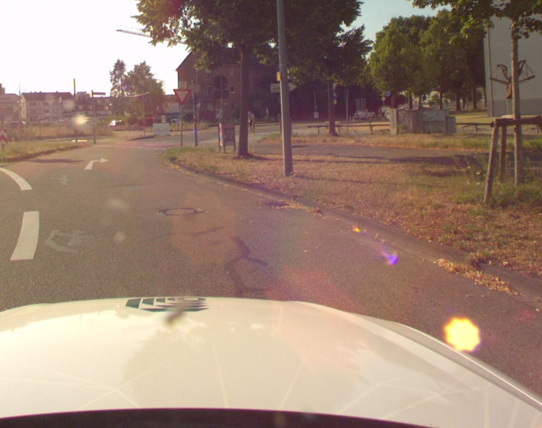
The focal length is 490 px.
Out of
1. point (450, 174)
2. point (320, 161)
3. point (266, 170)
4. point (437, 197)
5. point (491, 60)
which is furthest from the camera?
point (491, 60)

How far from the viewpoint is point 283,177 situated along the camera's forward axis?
36.7 feet

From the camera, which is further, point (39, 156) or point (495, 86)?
point (495, 86)

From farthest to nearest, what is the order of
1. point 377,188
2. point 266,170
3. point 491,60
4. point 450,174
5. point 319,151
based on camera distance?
point 491,60, point 319,151, point 266,170, point 450,174, point 377,188

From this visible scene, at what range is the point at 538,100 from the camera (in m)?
44.8

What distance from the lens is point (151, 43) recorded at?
16487 mm

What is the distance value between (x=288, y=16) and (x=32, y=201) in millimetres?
8631

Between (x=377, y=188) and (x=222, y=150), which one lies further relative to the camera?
(x=222, y=150)

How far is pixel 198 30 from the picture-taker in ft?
54.9

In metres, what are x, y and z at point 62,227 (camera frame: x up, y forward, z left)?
(-0.25, 6.73, 3.00)

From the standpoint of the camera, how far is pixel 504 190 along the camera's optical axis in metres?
7.87

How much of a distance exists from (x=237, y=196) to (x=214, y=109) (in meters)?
69.0

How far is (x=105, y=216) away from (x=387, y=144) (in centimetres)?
1456

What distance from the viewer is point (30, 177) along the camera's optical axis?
41.7ft

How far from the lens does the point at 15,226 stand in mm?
6751

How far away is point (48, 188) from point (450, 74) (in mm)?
85125

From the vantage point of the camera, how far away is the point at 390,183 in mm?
9798

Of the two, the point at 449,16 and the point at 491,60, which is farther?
the point at 491,60

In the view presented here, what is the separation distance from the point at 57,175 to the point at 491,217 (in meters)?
10.8

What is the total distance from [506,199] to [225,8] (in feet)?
25.6

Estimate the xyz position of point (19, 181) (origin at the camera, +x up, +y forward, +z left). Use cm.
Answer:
(69, 1180, 654)

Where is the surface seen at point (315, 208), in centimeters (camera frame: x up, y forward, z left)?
(11, 818, -61)

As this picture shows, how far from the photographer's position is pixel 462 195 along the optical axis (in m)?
7.99
